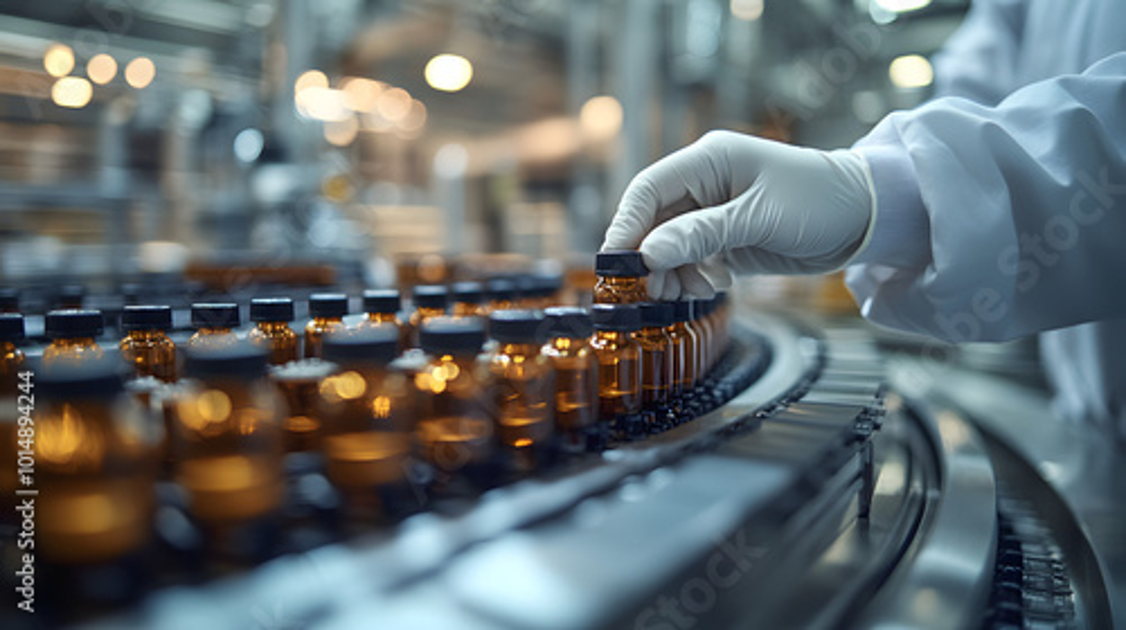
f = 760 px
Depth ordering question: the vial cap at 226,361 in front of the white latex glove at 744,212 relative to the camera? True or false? True
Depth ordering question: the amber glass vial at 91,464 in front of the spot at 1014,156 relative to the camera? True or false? True
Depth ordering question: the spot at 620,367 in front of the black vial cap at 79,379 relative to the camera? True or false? False
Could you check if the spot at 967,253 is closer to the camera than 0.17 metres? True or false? False
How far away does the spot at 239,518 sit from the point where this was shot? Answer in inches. 8.1 inches
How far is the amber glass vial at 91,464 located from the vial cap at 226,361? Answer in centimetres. 4.3 centimetres
